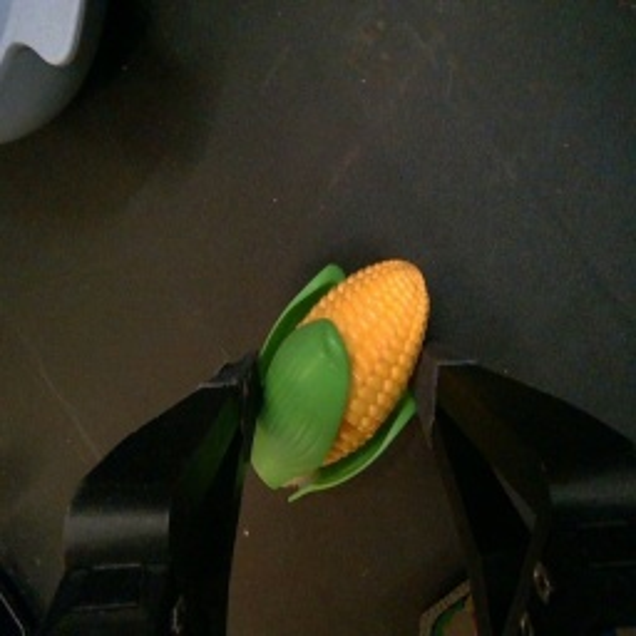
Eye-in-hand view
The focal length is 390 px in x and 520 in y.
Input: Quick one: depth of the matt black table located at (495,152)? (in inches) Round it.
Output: The matt black table located at (495,152) sits about 6 inches away.
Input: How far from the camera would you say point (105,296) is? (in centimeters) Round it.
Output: 20 centimeters or so.
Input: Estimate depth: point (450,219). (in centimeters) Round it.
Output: 15 centimeters or so.
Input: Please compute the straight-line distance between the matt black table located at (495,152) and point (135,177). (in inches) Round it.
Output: 6 inches
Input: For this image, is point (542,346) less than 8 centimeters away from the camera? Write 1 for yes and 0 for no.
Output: 0
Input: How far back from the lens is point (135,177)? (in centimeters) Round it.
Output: Approximately 19 centimeters.
